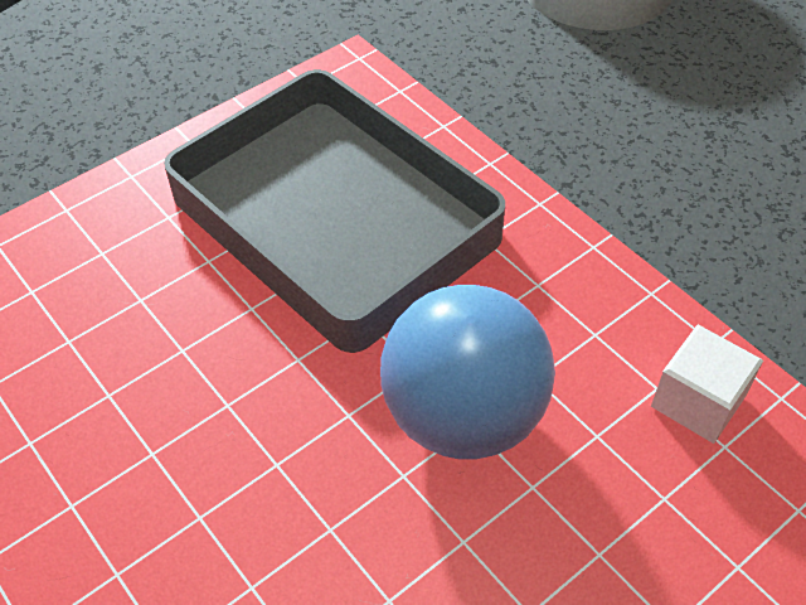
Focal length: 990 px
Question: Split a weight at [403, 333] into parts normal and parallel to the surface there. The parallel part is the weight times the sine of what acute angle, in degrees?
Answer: approx. 48 deg

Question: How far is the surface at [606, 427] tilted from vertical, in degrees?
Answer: approx. 90 deg

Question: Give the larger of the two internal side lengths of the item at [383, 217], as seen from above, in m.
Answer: approx. 0.112 meters

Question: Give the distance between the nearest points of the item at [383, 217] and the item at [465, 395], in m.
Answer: approx. 0.018 meters

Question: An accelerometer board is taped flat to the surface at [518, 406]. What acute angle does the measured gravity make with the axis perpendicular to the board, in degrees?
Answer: approx. 64 deg

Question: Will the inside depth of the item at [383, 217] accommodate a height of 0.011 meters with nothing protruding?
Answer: yes

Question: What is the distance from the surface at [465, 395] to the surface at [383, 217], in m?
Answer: approx. 0.125 meters

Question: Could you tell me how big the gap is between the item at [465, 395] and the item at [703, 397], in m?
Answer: approx. 0.037 meters

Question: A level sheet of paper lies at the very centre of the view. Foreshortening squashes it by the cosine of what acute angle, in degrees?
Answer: approx. 38 deg

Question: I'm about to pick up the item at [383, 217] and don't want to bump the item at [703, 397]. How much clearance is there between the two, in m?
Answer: approx. 0.085 meters

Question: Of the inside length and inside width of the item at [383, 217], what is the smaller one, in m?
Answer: approx. 0.082 meters

